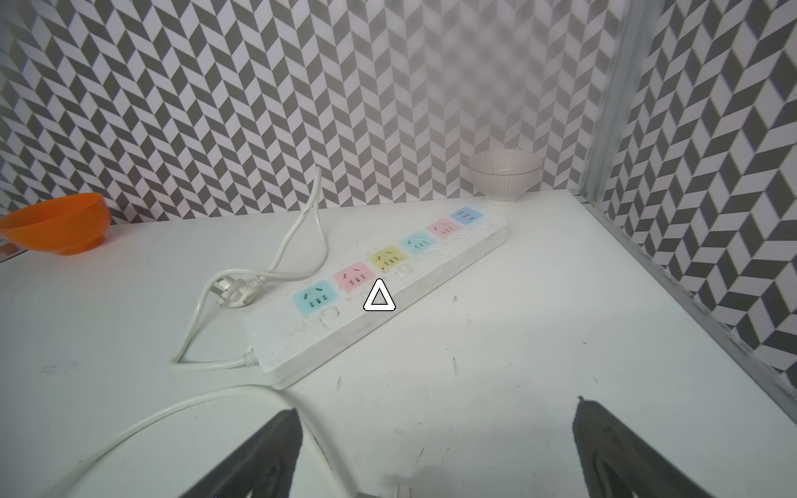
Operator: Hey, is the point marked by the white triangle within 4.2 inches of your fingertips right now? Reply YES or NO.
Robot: NO
